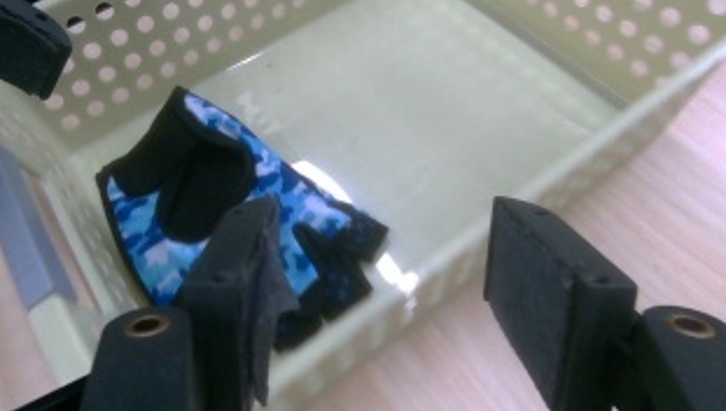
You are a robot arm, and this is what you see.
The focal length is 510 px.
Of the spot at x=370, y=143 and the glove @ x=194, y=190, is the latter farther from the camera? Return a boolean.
False
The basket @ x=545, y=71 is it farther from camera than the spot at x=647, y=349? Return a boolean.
True
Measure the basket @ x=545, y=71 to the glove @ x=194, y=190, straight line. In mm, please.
210 mm
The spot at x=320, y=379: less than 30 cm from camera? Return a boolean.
True
